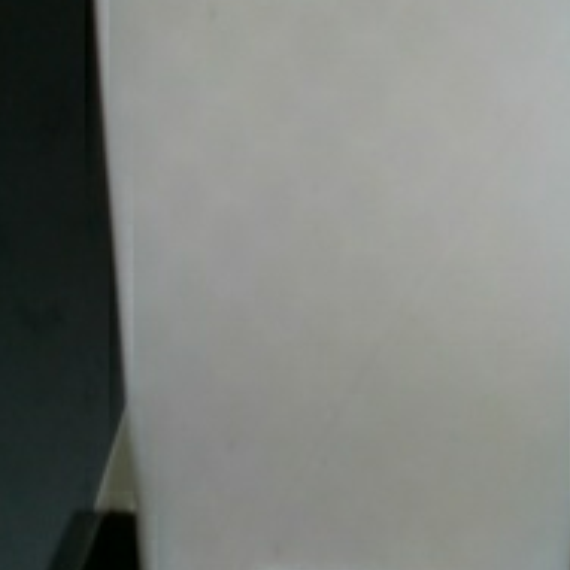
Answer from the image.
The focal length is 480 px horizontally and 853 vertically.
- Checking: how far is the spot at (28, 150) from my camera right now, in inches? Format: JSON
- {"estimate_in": 8.8}
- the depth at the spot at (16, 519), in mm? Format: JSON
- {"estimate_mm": 259}
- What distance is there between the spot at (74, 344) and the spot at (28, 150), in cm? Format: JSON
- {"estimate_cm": 5.5}
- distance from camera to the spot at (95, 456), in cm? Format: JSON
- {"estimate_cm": 25.3}
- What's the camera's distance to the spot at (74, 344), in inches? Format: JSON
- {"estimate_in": 9.5}
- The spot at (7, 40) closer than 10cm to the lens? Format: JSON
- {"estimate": false}
